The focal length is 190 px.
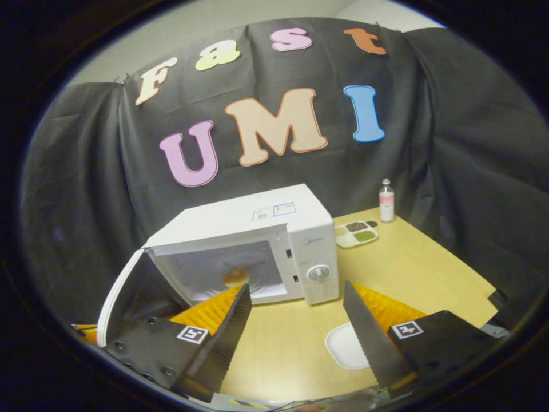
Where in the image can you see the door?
(122, 297)

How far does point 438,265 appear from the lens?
1.086ft

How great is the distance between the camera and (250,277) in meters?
0.47

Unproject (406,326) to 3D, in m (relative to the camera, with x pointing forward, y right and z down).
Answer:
(0.052, 0.063, 0.068)

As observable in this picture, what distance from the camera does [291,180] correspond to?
2.407ft

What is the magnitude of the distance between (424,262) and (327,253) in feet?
1.15

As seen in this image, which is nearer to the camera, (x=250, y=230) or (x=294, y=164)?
(x=250, y=230)

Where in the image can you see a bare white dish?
(345, 346)

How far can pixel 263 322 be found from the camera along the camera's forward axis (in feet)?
1.18

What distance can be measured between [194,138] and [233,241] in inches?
23.56

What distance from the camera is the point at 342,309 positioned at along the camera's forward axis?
339 millimetres

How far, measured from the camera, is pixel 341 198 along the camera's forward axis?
29.81 inches

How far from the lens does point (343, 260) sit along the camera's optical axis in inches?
20.24

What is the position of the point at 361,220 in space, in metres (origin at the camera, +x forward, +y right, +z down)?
(0.712, 0.367, 0.067)

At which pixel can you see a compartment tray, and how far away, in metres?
(355,233), 0.619 metres

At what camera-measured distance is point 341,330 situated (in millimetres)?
278

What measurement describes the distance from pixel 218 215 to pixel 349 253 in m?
0.42

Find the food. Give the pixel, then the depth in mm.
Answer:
(236, 277), 478 mm

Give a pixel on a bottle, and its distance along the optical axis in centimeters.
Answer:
(386, 200), 59.5 centimeters

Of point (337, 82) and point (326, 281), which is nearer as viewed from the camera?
point (326, 281)

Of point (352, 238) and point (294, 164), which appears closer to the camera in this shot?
point (352, 238)

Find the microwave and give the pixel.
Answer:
(270, 220)

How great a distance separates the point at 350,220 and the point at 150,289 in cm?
76.7
